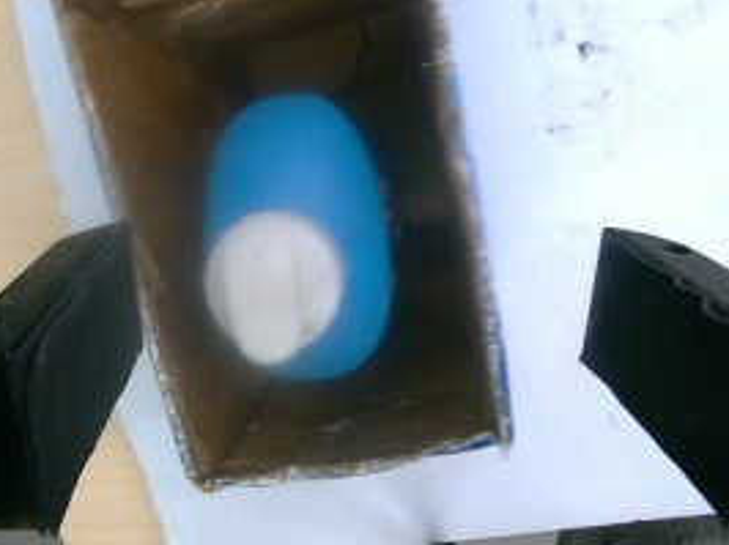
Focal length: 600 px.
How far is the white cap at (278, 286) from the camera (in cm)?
14.2
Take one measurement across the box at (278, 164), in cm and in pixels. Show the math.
Real span: about 10.0 cm
Edge pixels: (115, 198), (458, 128)
Span in pixels = sqrt((458 - 115)^2 + (198 - 128)^2) = 350 px
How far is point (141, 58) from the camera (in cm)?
20.4
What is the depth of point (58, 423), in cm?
7.2
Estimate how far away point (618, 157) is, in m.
0.301
